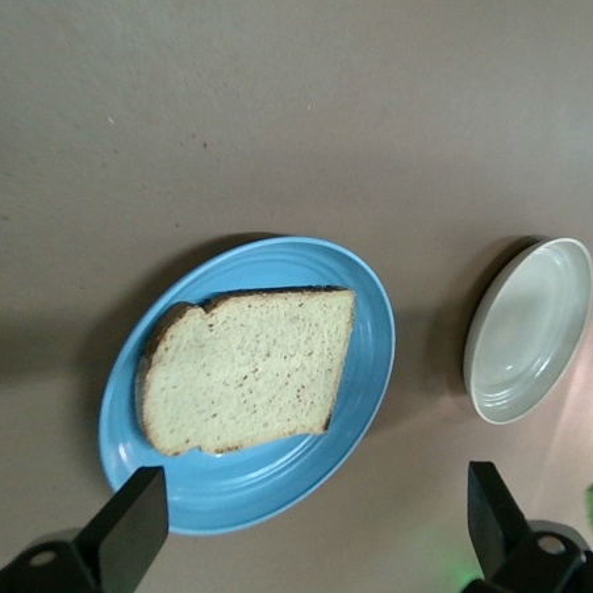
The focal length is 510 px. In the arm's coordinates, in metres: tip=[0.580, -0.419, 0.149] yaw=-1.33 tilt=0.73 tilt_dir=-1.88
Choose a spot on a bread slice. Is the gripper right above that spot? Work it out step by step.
Bread slice: at (241, 370)
Where the gripper would land: (165, 313)
Error right in the picture ~ 0.036 m
Error up in the picture ~ -0.050 m
Picture right, in the arm's axes = (cos(yaw), sin(yaw)) = (cos(-1.33), sin(-1.33)) = (0.238, -0.971)
Picture up, in the arm's axes = (-sin(yaw), cos(yaw)) = (0.971, 0.238)
Move = error right * picture right + error up * picture up = 0.036 * (0.238, -0.971) + (-0.050) * (0.971, 0.238) = (-0.040, -0.047) m
Target = tip + move = (0.580, -0.419) + (-0.040, -0.047) = (0.540, -0.466) m
Distance to move = sqrt((-0.040)**2 + (-0.047)**2) = 0.062 m
Lined up (within 0.02 m)? 0.062 >= 0.02, so no
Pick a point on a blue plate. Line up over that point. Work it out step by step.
Blue plate: at (218, 493)
Where the gripper would land: (165, 313)
Error right in the picture ~ 0.010 m
Error up in the picture ~ -0.136 m
Picture right, in the arm's axes = (cos(yaw), sin(yaw)) = (cos(-1.33), sin(-1.33)) = (0.238, -0.971)
Picture up, in the arm's axes = (-sin(yaw), cos(yaw)) = (0.971, 0.238)
Move = error right * picture right + error up * picture up = 0.010 * (0.238, -0.971) + (-0.136) * (0.971, 0.238) = (-0.130, -0.042) m
Target = tip + move = (0.580, -0.419) + (-0.130, -0.042) = (0.450, -0.461) m
Distance to move = sqrt((-0.130)**2 + (-0.042)**2) = 0.137 m
Lined up already (within 0.02 m)? 0.137 >= 0.02, so no
